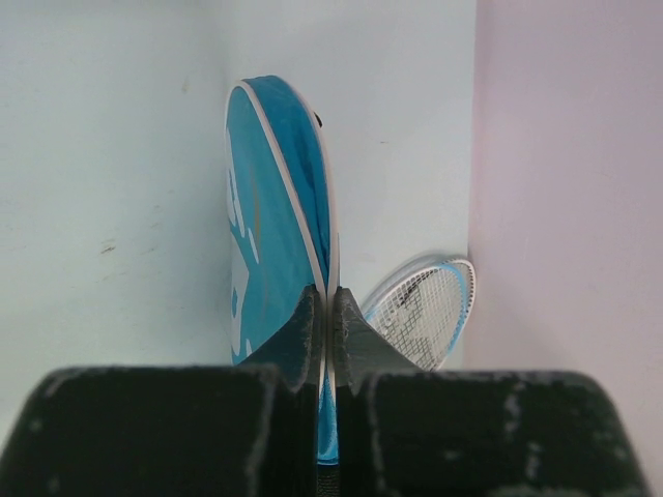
Comparing the point at (88, 20) and the point at (50, 445), the smaller distance from the camera belongs to the point at (50, 445).
From the viewpoint of this photo, the point at (210, 107) is 30.8 cm away.
Between the point at (50, 445) and the point at (53, 42), the distance is 28.8 cm.
A straight line from the point at (267, 35) to the point at (210, 107) would be 7.5 cm long.
From the camera's viewpoint, the farther of the point at (95, 297) and the point at (414, 276) is the point at (414, 276).
